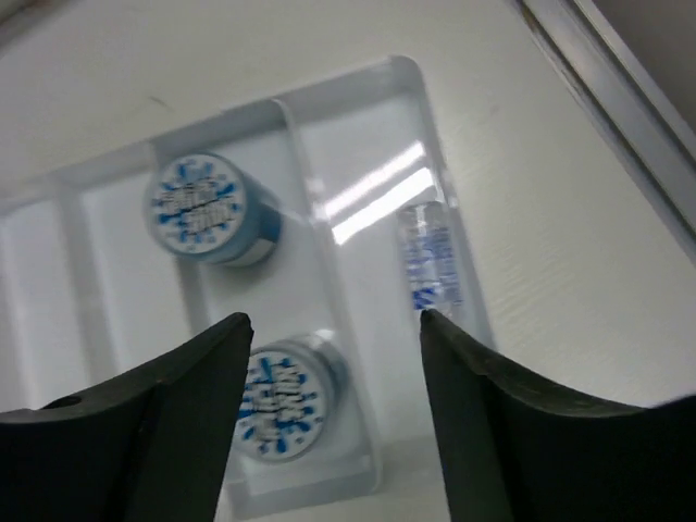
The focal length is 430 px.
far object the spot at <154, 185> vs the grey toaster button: Grey toaster button not found.
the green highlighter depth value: Can't see any green highlighter.
which farther the spot at <216, 429> or the tube: The tube.
tub (x, y): <291, 400>
